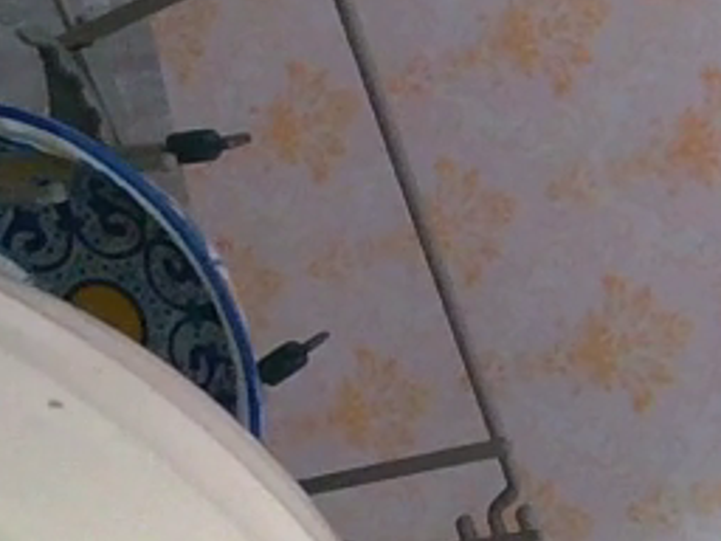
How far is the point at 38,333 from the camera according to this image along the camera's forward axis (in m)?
0.068

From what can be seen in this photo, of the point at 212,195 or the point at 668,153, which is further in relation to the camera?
the point at 212,195

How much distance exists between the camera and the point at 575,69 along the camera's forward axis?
48.0 centimetres

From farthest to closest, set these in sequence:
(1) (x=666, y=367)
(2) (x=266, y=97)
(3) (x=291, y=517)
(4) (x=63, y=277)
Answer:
(2) (x=266, y=97), (1) (x=666, y=367), (4) (x=63, y=277), (3) (x=291, y=517)

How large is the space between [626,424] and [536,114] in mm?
141

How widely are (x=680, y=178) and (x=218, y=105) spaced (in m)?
0.235

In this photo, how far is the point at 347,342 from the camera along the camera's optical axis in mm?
526

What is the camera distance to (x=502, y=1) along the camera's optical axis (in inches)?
19.54

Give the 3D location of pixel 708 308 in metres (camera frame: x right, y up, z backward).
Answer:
(0.144, -0.016, -0.448)

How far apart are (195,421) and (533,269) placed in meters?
0.421

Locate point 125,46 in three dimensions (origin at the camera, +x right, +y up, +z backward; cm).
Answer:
(-9.9, 9.4, -48.6)

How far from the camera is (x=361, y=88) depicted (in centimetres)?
52.9

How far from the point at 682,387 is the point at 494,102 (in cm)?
15.1

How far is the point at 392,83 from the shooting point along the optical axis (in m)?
0.521

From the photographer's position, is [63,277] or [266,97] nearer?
[63,277]

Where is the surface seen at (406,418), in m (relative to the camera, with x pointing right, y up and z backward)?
(0.022, -0.069, -0.510)

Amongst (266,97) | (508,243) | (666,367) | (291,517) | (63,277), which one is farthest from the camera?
(266,97)

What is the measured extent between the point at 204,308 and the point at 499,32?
29.4 centimetres

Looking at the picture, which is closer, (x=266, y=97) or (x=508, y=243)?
(x=508, y=243)

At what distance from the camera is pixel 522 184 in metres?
0.489

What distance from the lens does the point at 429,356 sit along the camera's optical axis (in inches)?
19.94

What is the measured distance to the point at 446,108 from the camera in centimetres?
50.7

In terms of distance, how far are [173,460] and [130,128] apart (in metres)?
0.423
